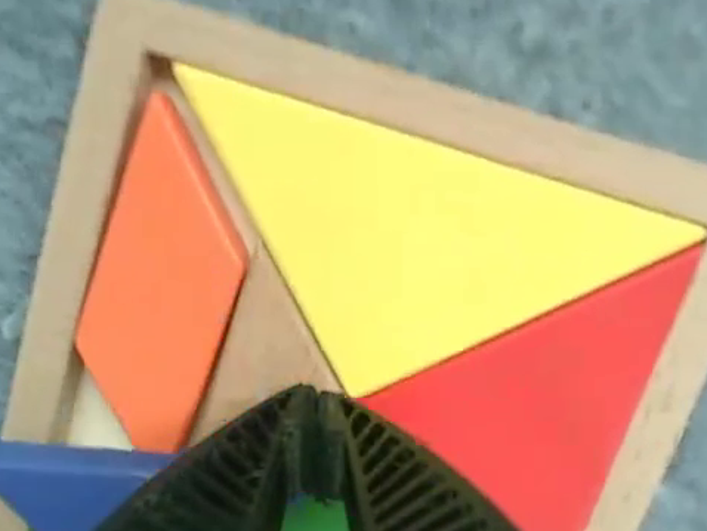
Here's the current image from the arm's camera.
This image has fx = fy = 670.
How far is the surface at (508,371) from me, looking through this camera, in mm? 117 millimeters
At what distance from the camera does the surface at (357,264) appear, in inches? 4.6 inches
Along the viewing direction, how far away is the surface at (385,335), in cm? 11.8 centimeters
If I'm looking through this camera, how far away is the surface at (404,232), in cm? 11.5 centimeters
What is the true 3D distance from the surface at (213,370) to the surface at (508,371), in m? 0.054 meters
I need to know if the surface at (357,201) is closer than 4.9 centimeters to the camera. No
